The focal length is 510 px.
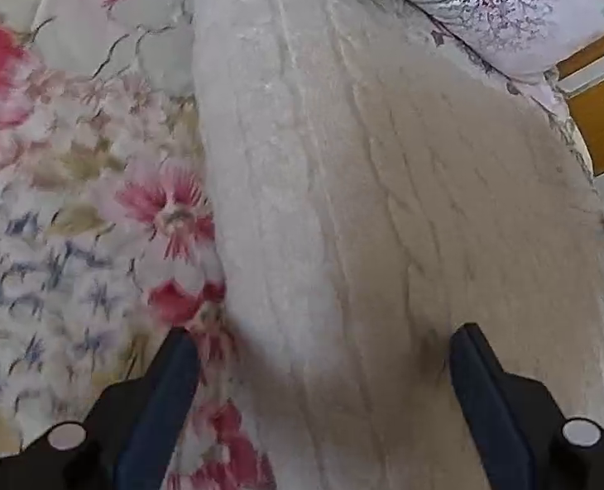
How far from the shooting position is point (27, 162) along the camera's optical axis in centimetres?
11.8

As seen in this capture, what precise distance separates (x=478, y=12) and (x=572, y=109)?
153.6 cm

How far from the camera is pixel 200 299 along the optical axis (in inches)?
5.55

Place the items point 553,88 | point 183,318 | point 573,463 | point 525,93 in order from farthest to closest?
1. point 553,88
2. point 525,93
3. point 183,318
4. point 573,463

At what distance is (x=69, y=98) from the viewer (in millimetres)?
132

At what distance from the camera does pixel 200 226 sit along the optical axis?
150 mm

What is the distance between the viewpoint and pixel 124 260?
129 mm

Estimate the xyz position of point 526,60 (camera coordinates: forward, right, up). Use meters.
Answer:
(0.398, 0.199, 0.162)

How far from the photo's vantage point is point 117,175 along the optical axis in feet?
0.45

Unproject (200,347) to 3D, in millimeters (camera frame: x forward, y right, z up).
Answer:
(136, -28, -28)

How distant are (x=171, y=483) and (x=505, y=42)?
39.3cm

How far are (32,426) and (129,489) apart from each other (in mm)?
40

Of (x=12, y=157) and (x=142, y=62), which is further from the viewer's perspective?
(x=142, y=62)

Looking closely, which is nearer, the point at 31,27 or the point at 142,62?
the point at 31,27

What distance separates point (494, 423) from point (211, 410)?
0.243 feet

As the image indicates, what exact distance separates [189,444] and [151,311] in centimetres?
3.6

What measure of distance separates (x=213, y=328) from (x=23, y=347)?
0.178ft

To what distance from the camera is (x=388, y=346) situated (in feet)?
0.40

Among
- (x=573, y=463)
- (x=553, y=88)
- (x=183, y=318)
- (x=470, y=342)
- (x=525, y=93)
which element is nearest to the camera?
(x=573, y=463)

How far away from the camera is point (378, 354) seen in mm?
119

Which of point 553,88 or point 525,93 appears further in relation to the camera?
point 553,88

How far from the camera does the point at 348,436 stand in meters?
0.11

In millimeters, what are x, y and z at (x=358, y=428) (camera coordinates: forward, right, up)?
(114, 13, -43)
